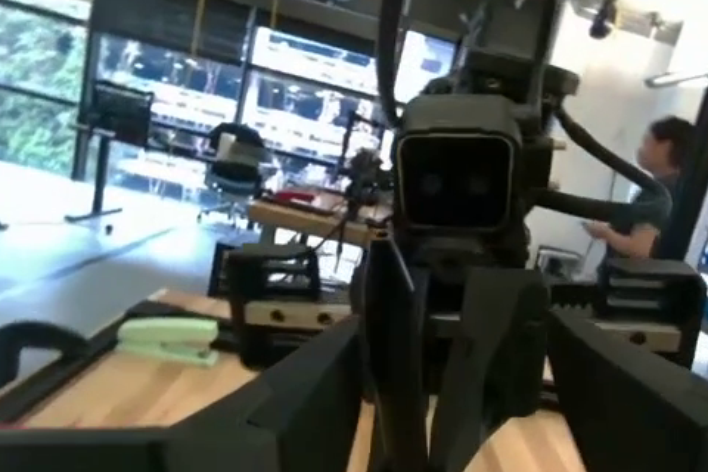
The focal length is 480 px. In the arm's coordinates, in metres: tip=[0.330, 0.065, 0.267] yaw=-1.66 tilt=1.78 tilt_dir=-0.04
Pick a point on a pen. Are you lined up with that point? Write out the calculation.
Pen: pixel (387, 366)
Spot straight below the gripper: (426, 448)
Offset right in the picture ≈ -0.013 m
Offset up in the picture ≈ -0.010 m (measured parallel to the ground, though from here the point appears above the landing spot)
Picture right, in the arm's axes = (cos(yaw), sin(yaw)) = (cos(-1.66), sin(-1.66)) = (-0.089, -0.996)
Picture up, in the arm's axes = (-sin(yaw), cos(yaw)) = (0.996, -0.089)
Move = offset right * picture right + offset up * picture up = -0.013 * (-0.089, -0.996) + (-0.010) * (0.996, -0.089) = (-0.009, 0.014) m
New position = tip + move = (0.330, 0.065) + (-0.009, 0.014) = (0.321, 0.079) m
Length of the move = sqrt((-0.009)^2 + 0.014^2) = 0.017 m
Lined up (within 0.02 m)? 0.017 < 0.02, so yes
